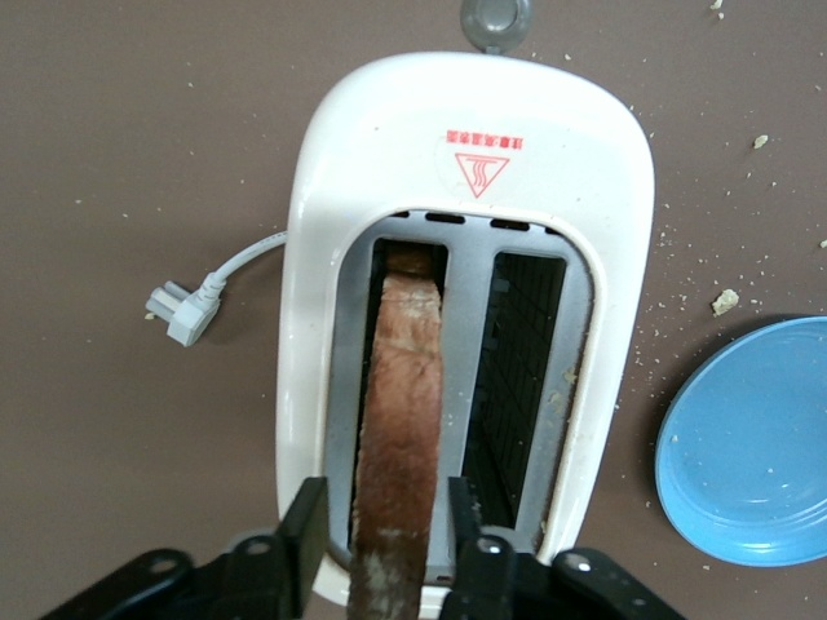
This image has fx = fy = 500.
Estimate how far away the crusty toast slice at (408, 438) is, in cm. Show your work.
Physical span ≈ 1.8 cm
Edges: (361, 435), (438, 440)
Span in the image = √((438 - 361)² + (440 - 435)²) = 77 px
Distance = focal length · physical span / span in the image = 500 · 1.8 / 77 = 11.7 cm
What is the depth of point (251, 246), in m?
0.316
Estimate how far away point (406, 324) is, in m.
0.139
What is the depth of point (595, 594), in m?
0.097
